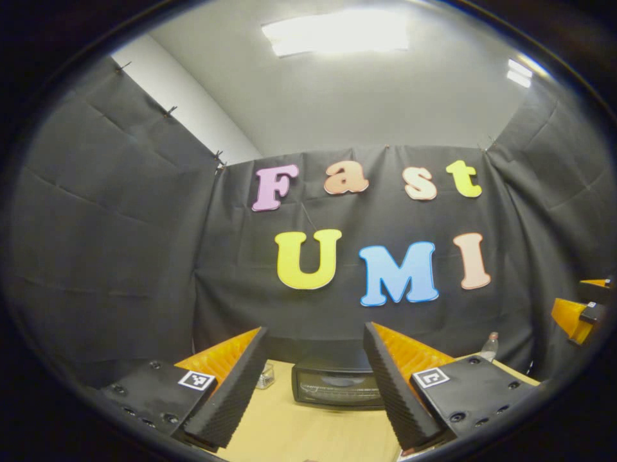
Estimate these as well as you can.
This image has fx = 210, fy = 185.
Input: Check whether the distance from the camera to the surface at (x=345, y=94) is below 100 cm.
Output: No.
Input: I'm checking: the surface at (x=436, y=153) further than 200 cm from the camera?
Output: No.
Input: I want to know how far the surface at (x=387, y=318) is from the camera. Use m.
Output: I'd estimate 0.798 m.
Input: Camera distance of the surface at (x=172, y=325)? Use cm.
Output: About 78.2 cm.
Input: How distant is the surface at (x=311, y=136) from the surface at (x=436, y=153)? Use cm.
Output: Around 190.2 cm, point to point.
